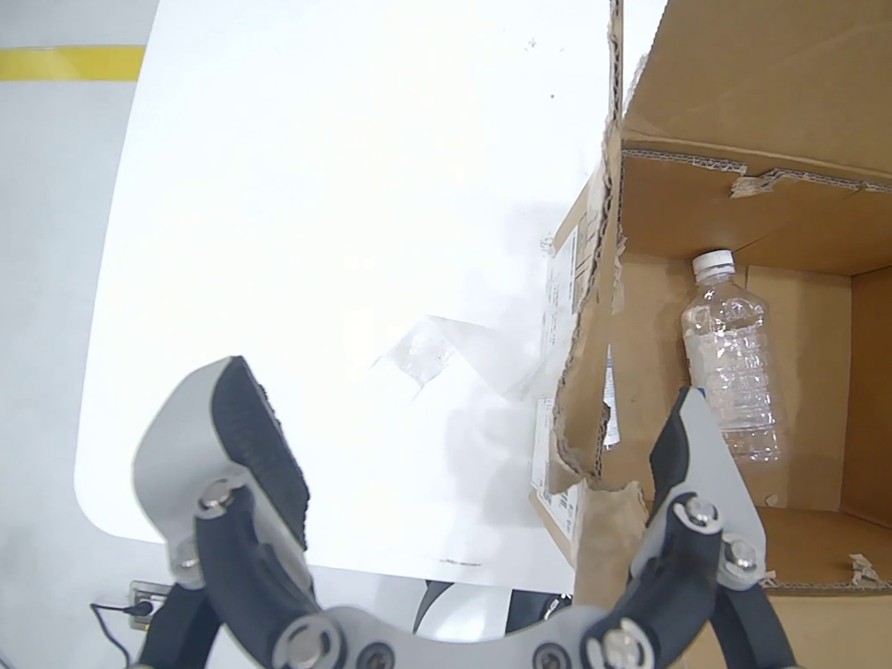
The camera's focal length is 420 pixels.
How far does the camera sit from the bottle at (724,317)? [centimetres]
I'd say 33.2 cm.
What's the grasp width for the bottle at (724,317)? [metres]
Close to 0.066 m.
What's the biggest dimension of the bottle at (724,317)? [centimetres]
Roughly 18.0 cm.
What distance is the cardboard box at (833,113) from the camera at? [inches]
7.1 in.
